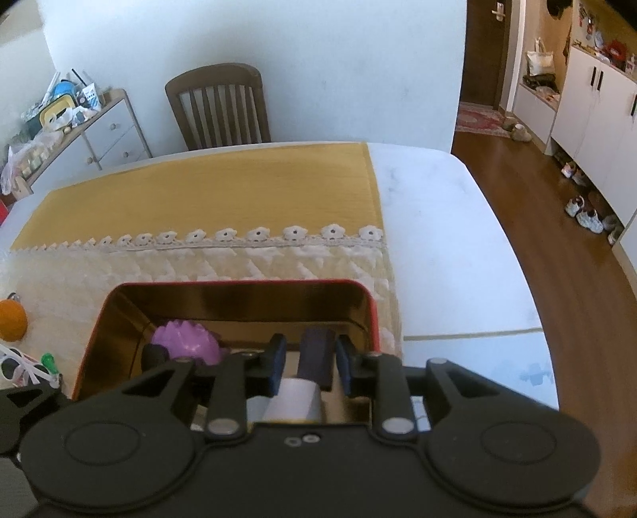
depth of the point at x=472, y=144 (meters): 1.748
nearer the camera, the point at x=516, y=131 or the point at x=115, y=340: point at x=115, y=340
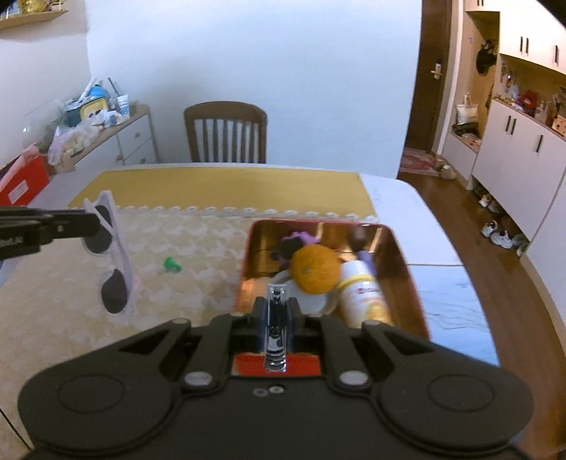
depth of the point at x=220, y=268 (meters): 0.351
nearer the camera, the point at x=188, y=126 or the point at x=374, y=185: point at x=374, y=185
